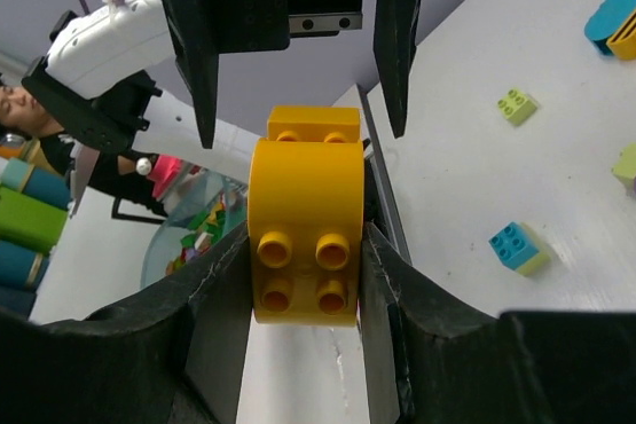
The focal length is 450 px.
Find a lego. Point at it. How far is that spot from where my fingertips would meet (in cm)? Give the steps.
Where the fingertips would meet: pixel (308, 227), depth: about 14.9 cm
Lego: pixel (305, 220), depth: about 12.8 cm
Ahead = object depth - fingertip depth = 12.8 - 14.9 = -2.1 cm
Right of the fingertips: about 0.0 cm
Down from the fingertips: about -0.5 cm
Total distance = sqrt(ahead^2 + right^2 + down^2) = sqrt((-2.1)^2 + 0.0^2 + (-0.5)^2) = 2.2 cm
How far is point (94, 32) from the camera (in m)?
0.381
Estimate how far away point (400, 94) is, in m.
0.189
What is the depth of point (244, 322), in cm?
11.8
